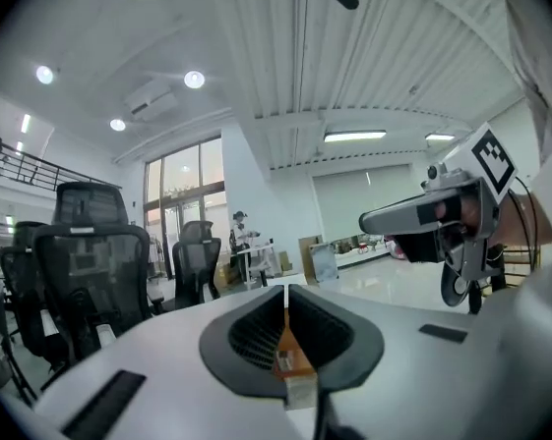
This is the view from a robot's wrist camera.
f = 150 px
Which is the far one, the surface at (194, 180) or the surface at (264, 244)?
the surface at (194, 180)

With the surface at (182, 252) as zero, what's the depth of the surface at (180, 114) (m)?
2.66 meters

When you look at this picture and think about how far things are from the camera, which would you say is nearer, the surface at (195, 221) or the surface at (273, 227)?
the surface at (195, 221)

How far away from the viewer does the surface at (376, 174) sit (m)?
3.61 meters

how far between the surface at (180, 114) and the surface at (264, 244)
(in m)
4.63 meters

